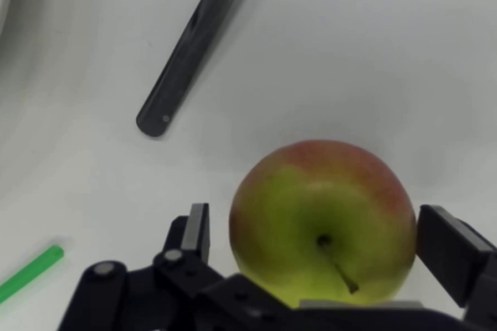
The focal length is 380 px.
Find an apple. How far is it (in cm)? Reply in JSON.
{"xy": [323, 220], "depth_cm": 12.8}
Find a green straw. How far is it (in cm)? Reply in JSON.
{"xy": [45, 260], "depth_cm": 20.0}
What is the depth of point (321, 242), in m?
0.129
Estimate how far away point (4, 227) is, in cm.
20.6
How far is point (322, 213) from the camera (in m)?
0.128
